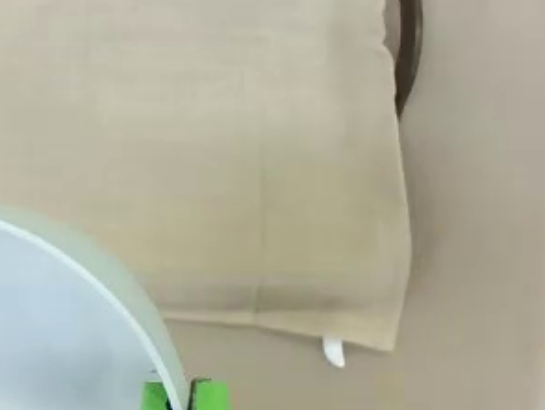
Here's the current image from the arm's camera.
**Tell me the distance between the camera and the surface at column 418, row 384.
(1) 24.9 cm
(2) 14.4 cm
(3) 43.3 cm**
(3) 43.3 cm

**Estimate the distance between the camera and the surface at column 76, row 353.
(1) 10.5 cm
(2) 16.0 cm**
(2) 16.0 cm

**quick q: the surface at column 112, row 195 under 20 cm from the cam?
(1) No
(2) Yes**
(1) No

**From this vantage point, how far off is the surface at column 538, row 4?
(1) 39.0 cm
(2) 134.1 cm
(3) 21.0 cm
(4) 72.3 cm**
(1) 39.0 cm

**Less than 20 cm from the camera: is that where the surface at column 126, row 75 is?
(1) No
(2) Yes**
(1) No

**What's the range from the camera to the surface at column 453, row 147?
(1) 24.6 cm
(2) 40.6 cm
(3) 9.0 cm
(4) 14.9 cm**
(2) 40.6 cm

